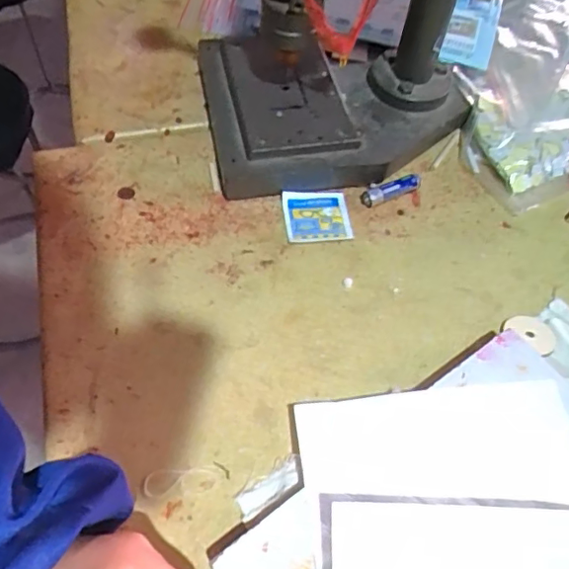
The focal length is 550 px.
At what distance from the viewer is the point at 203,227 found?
41.3cm

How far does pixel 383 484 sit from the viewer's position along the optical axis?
29.4 centimetres

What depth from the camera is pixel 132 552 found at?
24.3cm

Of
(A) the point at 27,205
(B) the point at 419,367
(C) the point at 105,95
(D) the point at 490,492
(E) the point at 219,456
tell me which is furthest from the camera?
(A) the point at 27,205

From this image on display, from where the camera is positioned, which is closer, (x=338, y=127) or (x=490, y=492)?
(x=490, y=492)

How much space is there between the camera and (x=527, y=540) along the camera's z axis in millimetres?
275

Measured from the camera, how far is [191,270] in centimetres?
39.0

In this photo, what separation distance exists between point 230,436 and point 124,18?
43.5 cm

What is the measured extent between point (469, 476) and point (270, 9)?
0.335 metres

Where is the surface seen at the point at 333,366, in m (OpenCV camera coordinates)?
(0.032, 0.053, 0.356)

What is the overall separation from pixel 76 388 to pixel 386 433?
0.188m

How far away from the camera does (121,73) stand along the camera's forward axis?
1.665 feet

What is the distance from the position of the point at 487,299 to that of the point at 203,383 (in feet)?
0.685

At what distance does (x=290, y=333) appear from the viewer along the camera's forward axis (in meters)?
0.368

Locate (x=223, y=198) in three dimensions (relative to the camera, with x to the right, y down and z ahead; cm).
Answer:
(-4.7, -6.7, 42.6)

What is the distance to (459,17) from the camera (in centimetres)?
51.6

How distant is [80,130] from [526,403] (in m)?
0.397

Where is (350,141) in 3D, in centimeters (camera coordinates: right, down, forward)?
(5.1, -11.0, 42.5)

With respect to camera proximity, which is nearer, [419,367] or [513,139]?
[419,367]

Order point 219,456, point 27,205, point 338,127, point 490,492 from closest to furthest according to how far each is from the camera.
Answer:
point 490,492 → point 219,456 → point 338,127 → point 27,205

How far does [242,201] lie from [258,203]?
12 mm

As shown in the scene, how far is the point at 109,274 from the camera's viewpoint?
1.255 ft
